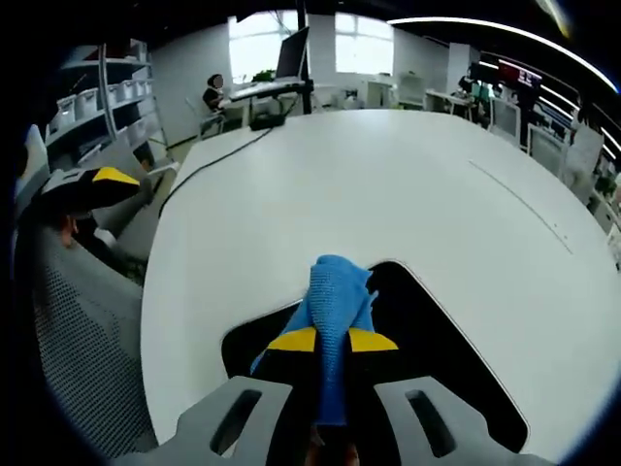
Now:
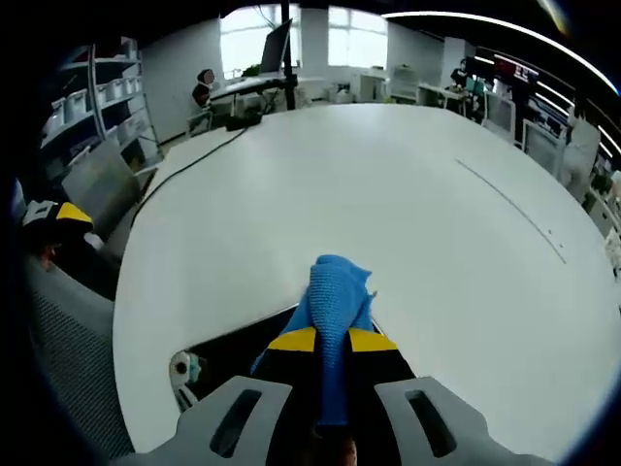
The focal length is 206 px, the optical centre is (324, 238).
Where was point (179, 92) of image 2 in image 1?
[189, 96]
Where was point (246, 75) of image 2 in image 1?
[257, 80]
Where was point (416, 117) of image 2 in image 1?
[429, 123]
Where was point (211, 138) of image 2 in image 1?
[235, 136]
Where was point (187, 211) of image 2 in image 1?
[226, 198]
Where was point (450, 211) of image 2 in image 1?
[469, 203]
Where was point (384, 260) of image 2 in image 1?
[423, 240]
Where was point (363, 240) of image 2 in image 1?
[403, 223]
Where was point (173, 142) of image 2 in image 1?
[183, 145]
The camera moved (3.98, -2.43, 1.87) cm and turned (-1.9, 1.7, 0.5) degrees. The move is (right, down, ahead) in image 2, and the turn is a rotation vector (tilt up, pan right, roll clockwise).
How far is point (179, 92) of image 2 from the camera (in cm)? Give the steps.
Match in image 1: (189, 96)
Lens distortion: too large to triangulate
Depth by eye ~ 239.2 cm
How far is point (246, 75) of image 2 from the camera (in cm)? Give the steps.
Match in image 1: (257, 80)
Lens distortion: too large to triangulate
Depth by eye ~ 180.9 cm
